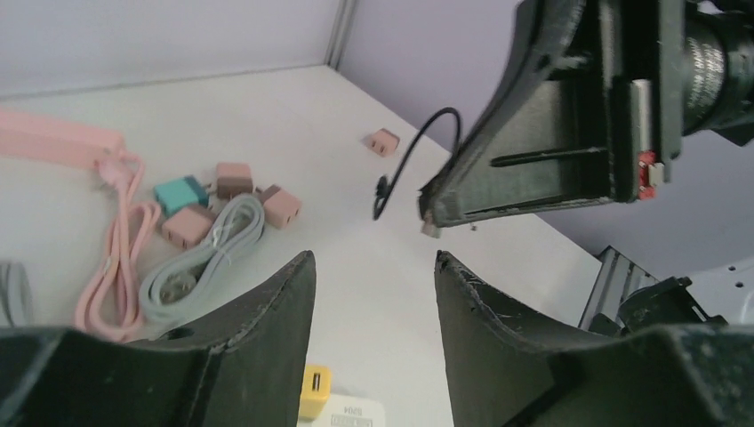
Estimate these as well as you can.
Input: Given the fingertips' 11cm straight-line range, does the white power strip @ (x=344, y=406) lie out of range?
Output: Yes
Input: gripper right or left of the yellow plug @ (x=317, y=375)?
Output: Right
